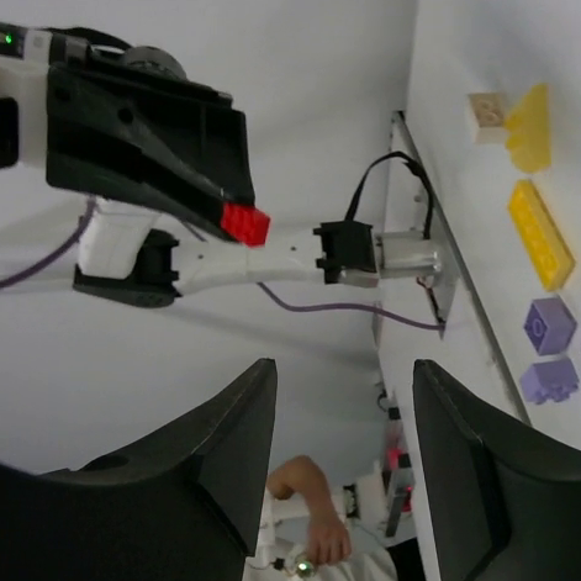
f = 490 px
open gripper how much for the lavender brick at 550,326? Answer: Edge to edge, the lavender brick at 550,326 spans 1.4 in.
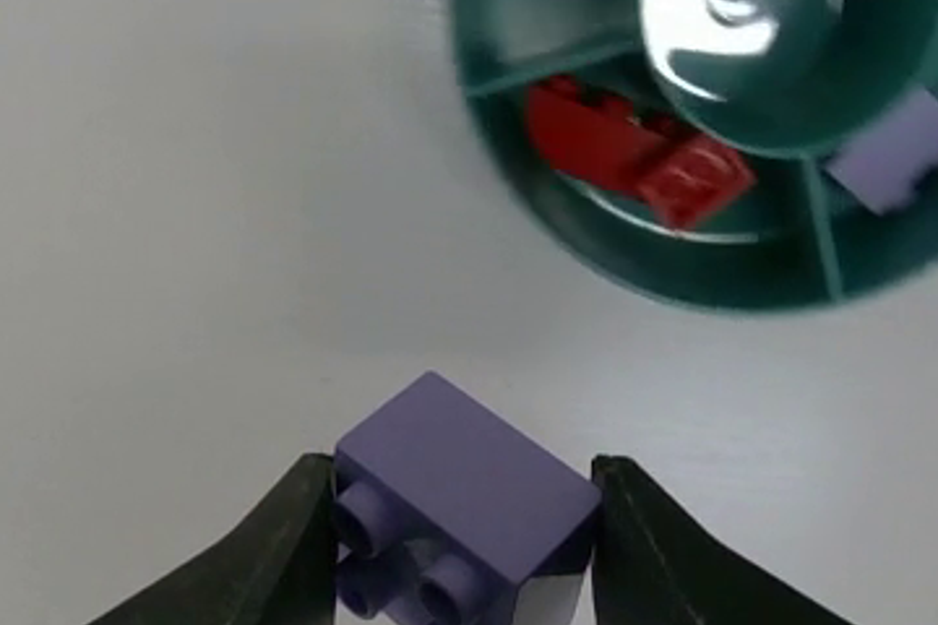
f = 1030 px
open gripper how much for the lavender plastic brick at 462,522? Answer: Edge to edge, the lavender plastic brick at 462,522 spans 1.6 in.
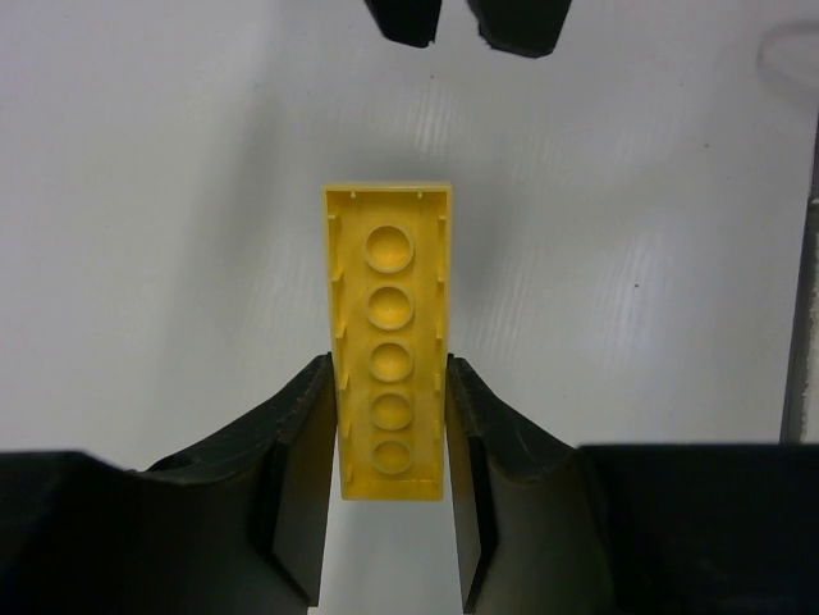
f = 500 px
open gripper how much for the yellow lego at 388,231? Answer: Edge to edge, the yellow lego at 388,231 spans 1.2 in.
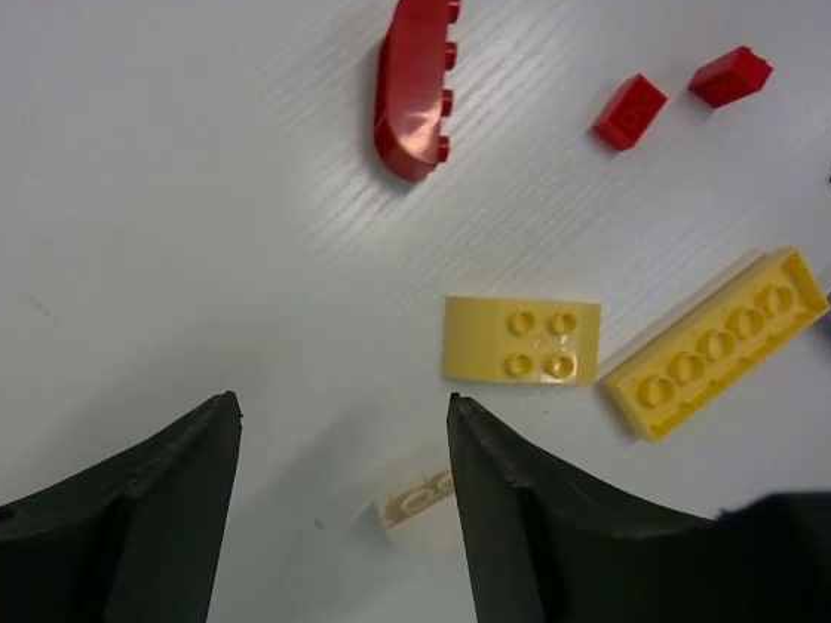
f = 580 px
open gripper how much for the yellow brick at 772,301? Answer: Edge to edge, the yellow brick at 772,301 spans 1.3 in.
